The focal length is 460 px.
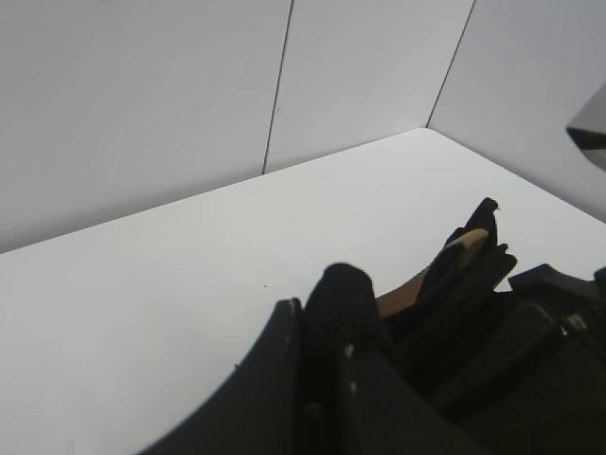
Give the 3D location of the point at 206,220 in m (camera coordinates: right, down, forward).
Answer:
(-0.102, 0.006, 0.476)

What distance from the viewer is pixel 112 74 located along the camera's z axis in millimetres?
432

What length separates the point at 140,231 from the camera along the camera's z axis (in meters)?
0.440

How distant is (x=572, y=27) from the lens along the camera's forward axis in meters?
0.651

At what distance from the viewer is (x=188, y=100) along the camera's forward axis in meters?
0.495

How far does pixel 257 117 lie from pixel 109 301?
11.26 inches

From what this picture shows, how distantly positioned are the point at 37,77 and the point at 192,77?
0.462 feet

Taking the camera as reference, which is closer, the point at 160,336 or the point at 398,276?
the point at 160,336

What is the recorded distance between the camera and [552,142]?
71.2cm

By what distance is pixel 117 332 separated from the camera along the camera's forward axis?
0.351 m

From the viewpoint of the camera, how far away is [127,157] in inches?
19.13

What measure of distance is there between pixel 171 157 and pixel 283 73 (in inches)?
6.43

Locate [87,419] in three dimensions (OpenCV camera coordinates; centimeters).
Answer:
(-13.9, 13.0, 29.8)

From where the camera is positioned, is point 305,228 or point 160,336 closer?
point 160,336

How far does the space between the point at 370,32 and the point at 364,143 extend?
0.583ft

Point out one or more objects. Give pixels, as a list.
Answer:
- bag (464, 275)

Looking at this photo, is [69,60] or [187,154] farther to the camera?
[187,154]

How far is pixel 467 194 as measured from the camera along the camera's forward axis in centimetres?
64.9
